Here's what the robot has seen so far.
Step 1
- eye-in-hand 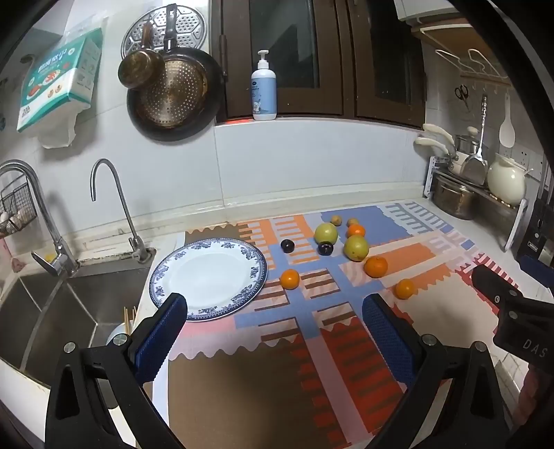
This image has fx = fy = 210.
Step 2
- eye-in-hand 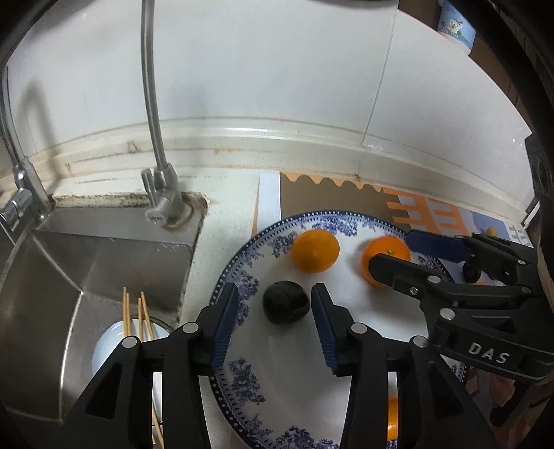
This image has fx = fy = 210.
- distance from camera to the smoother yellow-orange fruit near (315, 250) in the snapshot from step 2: 0.14 m.
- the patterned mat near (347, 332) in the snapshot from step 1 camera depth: 0.25 m.
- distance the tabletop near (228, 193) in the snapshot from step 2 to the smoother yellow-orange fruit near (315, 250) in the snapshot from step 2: 0.12 m.
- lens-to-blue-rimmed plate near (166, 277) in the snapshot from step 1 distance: 0.35 m.
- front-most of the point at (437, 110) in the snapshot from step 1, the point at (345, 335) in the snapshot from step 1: The point at (345, 335) in the snapshot from step 1.
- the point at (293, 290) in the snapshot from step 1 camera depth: 0.33 m.
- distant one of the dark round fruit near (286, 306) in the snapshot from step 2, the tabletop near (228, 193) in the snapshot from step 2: The tabletop.
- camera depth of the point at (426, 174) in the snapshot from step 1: 0.63 m.
